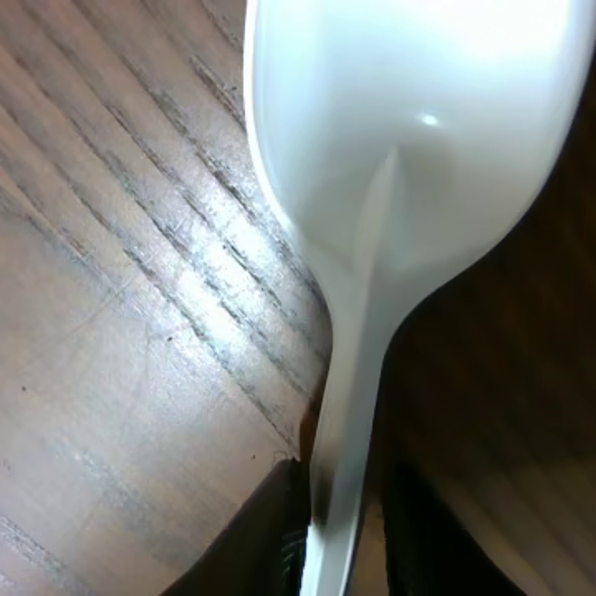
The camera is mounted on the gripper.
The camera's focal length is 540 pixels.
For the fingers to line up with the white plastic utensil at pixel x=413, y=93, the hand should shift 10 mm right.
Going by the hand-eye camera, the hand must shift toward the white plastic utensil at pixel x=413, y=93 up.
